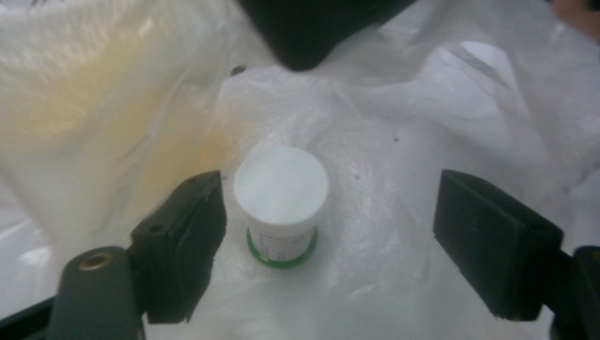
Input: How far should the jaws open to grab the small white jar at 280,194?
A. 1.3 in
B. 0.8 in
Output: A. 1.3 in
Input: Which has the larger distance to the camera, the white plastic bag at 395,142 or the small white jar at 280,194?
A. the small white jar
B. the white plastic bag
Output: B. the white plastic bag
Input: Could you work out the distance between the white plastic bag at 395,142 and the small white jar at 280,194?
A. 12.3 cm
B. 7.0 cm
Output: A. 12.3 cm
